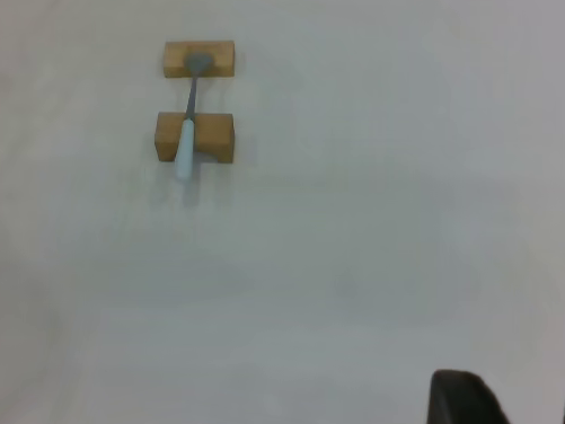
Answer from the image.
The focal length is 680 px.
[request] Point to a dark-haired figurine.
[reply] dark-haired figurine not visible
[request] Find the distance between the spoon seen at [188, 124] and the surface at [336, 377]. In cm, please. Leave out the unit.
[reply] 22.0
